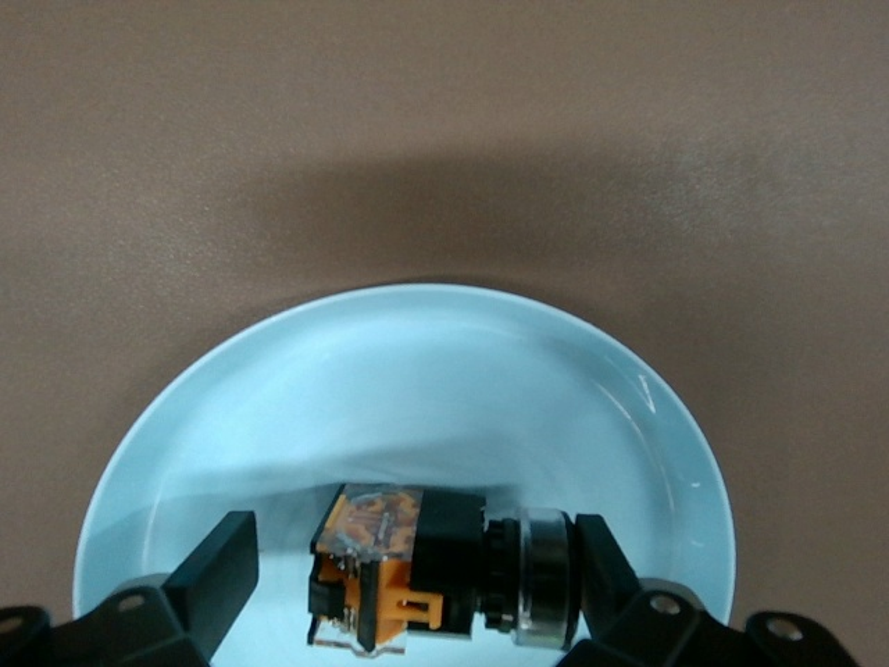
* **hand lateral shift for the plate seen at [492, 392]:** 2.3 cm to the right.
